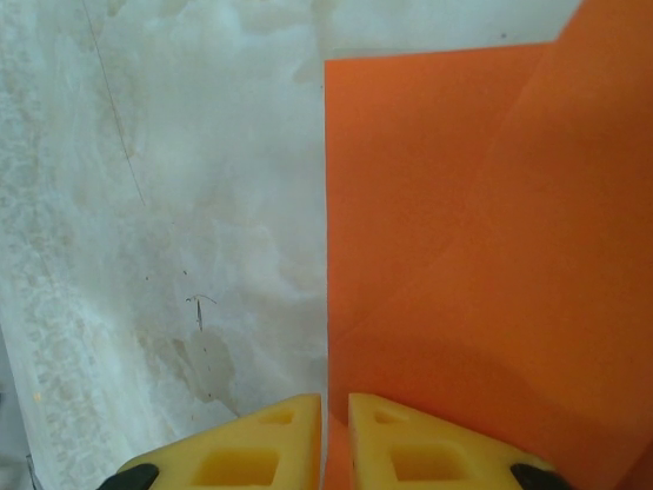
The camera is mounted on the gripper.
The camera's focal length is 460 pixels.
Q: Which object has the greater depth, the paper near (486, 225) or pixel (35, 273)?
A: Pixel (35, 273).
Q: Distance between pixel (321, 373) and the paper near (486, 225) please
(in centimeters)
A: 5.6 centimeters.
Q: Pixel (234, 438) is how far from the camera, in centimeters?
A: 7.1 centimeters.
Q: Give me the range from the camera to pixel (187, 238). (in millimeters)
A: 138 millimeters.
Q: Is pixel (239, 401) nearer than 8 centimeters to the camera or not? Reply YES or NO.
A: NO.
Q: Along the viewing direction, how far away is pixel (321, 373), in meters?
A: 0.104 meters.
